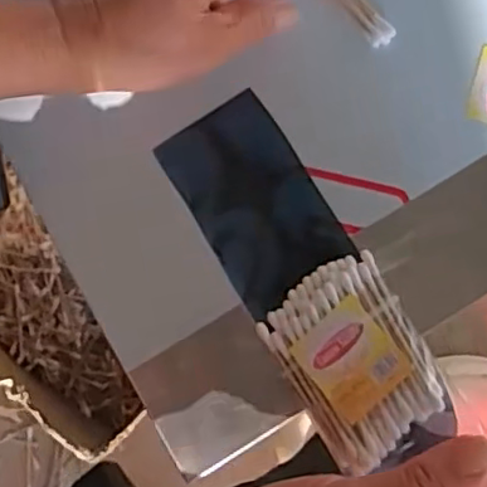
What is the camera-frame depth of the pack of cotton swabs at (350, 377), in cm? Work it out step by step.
Edges: (299, 283), (398, 448)
Physical span across the line of sight ≈ 8.9 cm
Span in the image = √((398 − 299)² + (448 − 283)²) = 192 px
Focal length ≈ 730 px
Distance = focal length × physical span ÷ span in the image = 730 × 8.9 ÷ 192 = 33.8 cm
